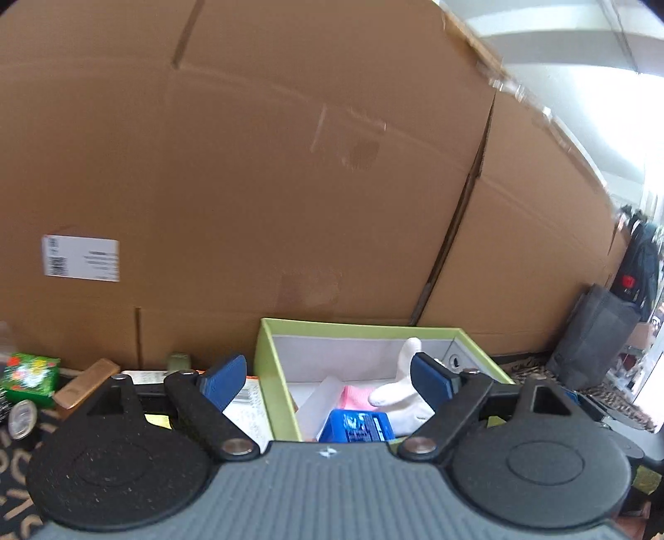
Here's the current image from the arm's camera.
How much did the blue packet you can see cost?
I can't tell what the blue packet cost from the photo.
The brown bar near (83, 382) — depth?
8 in.
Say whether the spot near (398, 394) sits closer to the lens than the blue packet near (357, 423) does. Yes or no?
No.
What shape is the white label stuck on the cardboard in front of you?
Rectangular
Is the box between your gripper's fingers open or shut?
The box is open, with items visible inside it.
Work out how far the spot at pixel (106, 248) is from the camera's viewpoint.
9 in.
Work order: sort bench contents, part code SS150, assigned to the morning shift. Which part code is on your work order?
The part code on the work order is SS150.
